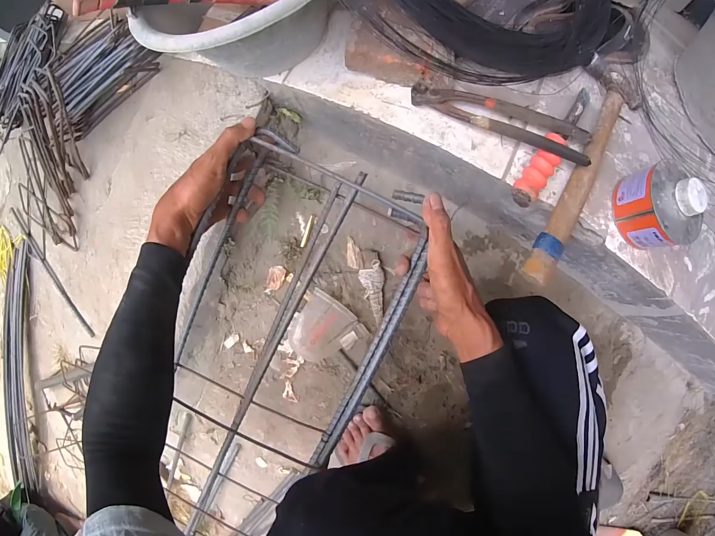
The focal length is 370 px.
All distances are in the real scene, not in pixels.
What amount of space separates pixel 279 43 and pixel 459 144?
239 millimetres

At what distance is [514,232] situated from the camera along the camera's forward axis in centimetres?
54.1

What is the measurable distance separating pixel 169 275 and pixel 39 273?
2.132 ft

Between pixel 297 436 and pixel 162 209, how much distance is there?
49.1 centimetres

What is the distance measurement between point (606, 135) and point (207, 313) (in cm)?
67.0

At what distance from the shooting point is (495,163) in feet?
1.33

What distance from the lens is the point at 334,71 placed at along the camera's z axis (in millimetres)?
424

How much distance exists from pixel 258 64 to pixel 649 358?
2.714 ft

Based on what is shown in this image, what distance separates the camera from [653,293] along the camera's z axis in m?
0.39

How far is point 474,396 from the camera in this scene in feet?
1.15

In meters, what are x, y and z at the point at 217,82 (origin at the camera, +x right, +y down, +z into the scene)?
(-0.193, -0.268, 0.448)

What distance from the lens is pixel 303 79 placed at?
0.43 metres

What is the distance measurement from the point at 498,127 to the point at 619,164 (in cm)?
19.3

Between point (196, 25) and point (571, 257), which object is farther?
point (571, 257)

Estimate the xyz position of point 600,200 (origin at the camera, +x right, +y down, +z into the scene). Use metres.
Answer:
(0.309, -0.091, 0.388)

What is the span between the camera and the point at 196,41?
0.28 metres

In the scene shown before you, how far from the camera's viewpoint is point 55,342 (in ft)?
2.16

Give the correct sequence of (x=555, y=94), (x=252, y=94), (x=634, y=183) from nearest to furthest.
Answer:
(x=634, y=183) → (x=555, y=94) → (x=252, y=94)

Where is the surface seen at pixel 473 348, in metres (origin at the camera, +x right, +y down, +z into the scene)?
(0.118, 0.080, 0.354)

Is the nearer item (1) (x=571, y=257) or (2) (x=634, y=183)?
(2) (x=634, y=183)

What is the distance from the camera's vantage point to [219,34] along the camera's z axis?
10.75 inches

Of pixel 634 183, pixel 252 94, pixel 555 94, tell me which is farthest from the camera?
pixel 252 94

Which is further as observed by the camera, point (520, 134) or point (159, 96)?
point (159, 96)
